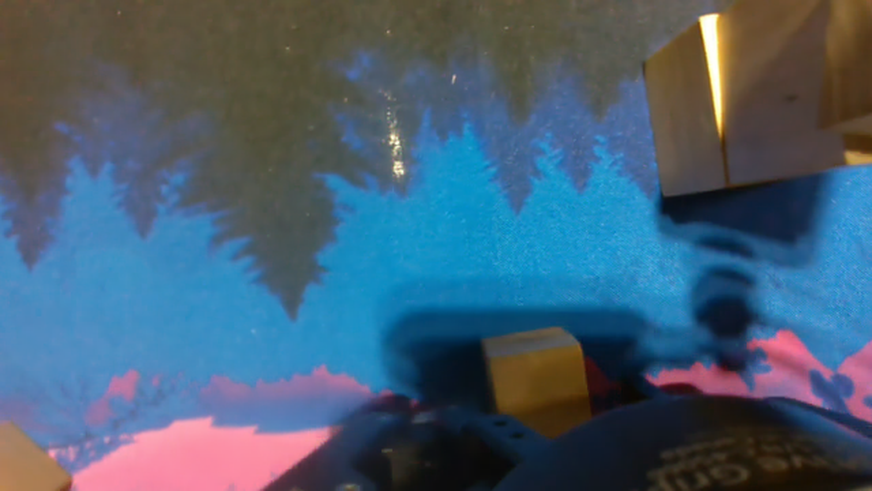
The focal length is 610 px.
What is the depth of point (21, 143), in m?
0.21
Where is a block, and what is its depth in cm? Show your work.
Location: (534, 359)
Edge pixels: (492, 393), (585, 376)
Size in pixels = sqrt((585 - 492)^2 + (393 - 376)^2) = 95 px
Actual size: about 3.0 cm
Distance = focal length * actual size / size in pixels = 610 * 3.0 / 95 = 19.3 cm
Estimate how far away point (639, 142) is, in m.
0.23
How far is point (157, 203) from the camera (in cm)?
21.6
